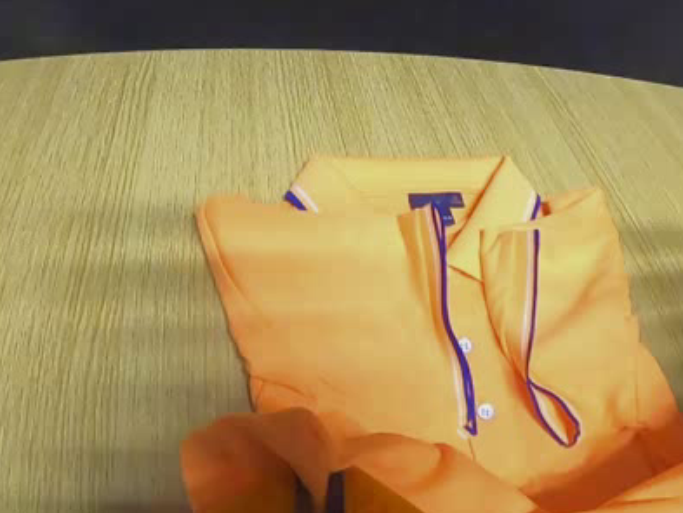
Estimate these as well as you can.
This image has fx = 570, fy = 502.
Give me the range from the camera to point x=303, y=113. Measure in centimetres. 44 centimetres
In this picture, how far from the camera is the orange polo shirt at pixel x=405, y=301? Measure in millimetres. 323 millimetres
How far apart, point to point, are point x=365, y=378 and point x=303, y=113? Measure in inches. 10 inches
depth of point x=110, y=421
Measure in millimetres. 257 millimetres
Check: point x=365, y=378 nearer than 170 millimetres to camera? Nope
